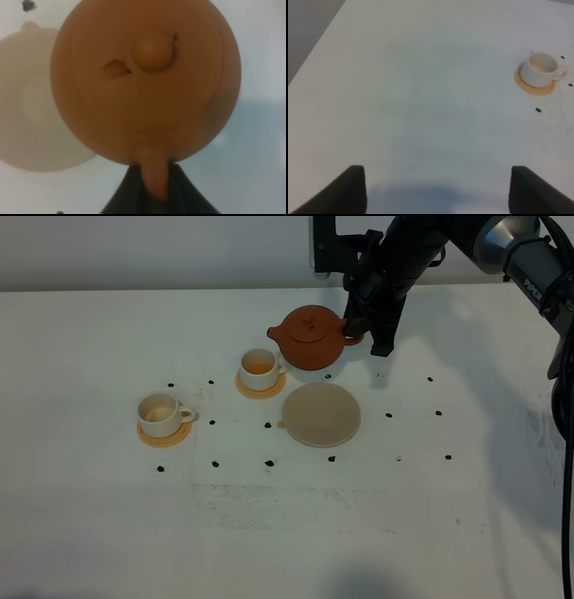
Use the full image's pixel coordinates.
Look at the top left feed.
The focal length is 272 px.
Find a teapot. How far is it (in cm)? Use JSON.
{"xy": [147, 80], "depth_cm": 12.2}
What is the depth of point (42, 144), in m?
0.217
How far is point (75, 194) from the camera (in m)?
0.228
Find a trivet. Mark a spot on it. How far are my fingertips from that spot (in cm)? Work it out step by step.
Where the fingertips would meet: pixel (149, 175), depth ≈ 12.0 cm
Trivet: pixel (27, 111), depth ≈ 21.4 cm
Forward = object depth - fingertip depth = 21.4 - 12.0 = 9.4 cm
Right of the fingertips ≈ -9.4 cm
Down from the fingertips ≈ -2.7 cm
Total distance = √(forward² + right² + down²) = √(9.4² + (-9.4)² + (-2.7)²) = 13.6 cm
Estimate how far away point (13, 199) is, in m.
0.218
